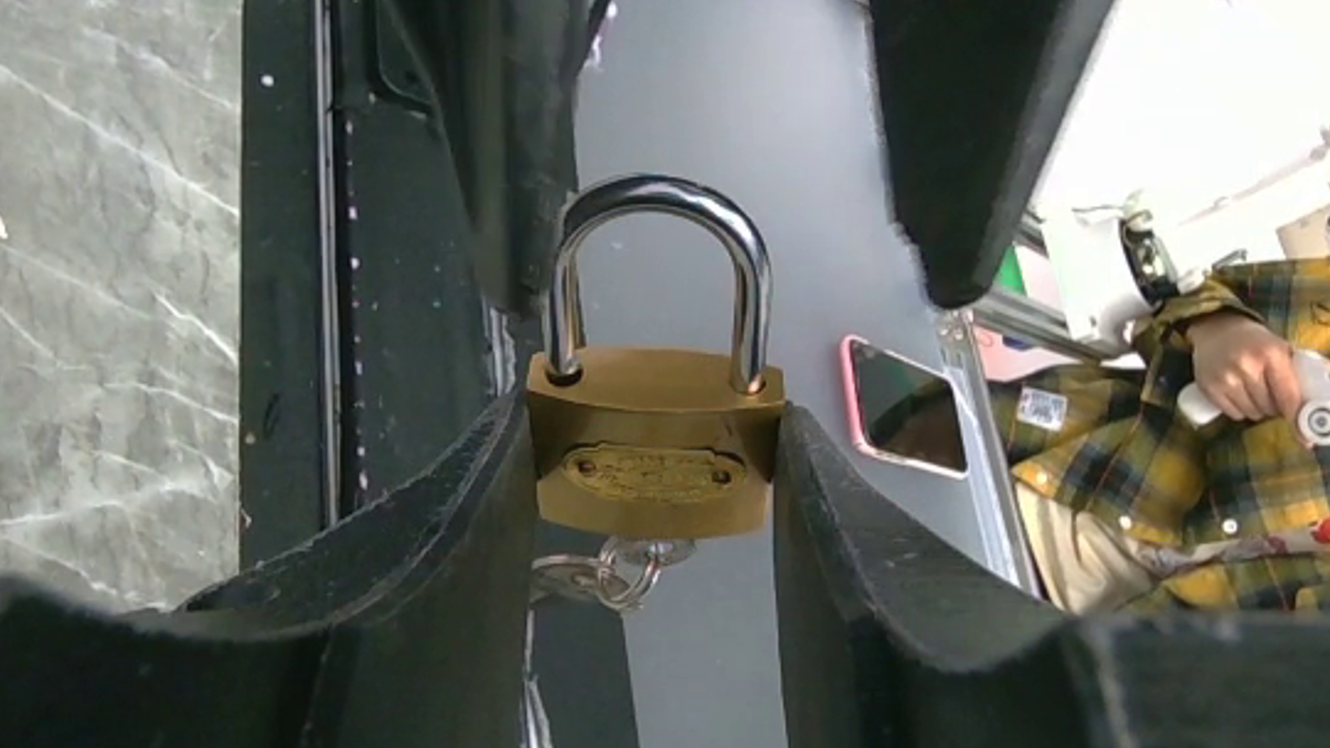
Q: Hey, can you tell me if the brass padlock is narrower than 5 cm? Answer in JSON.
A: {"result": true}
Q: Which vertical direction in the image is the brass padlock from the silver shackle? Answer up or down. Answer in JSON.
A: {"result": "down"}
